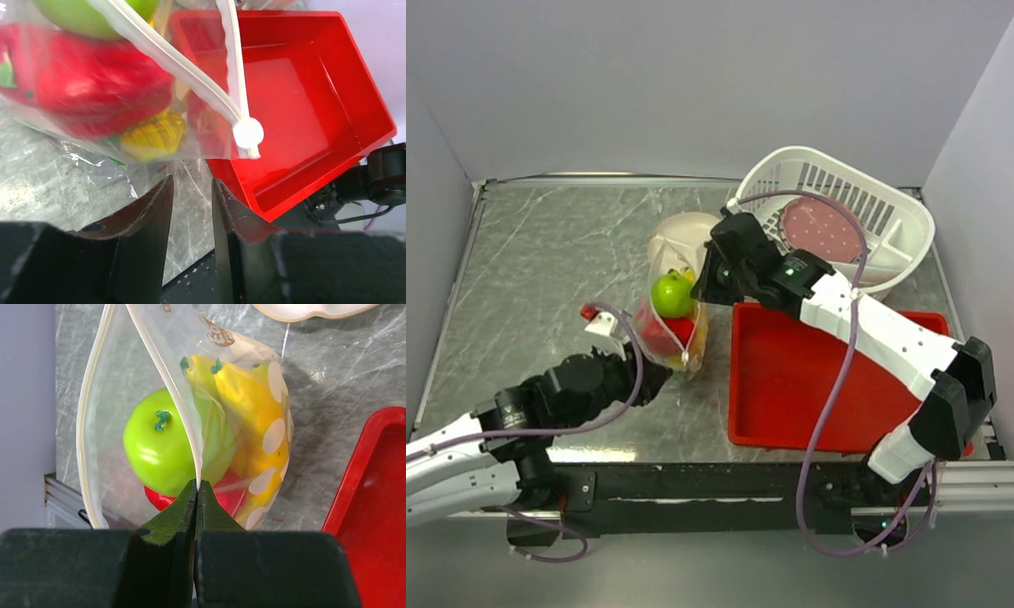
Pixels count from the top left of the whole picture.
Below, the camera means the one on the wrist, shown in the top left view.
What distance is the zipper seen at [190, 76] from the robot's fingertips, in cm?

approximately 6.1cm

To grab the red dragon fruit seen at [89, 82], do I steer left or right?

left

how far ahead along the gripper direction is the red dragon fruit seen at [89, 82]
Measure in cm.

approximately 4.6cm

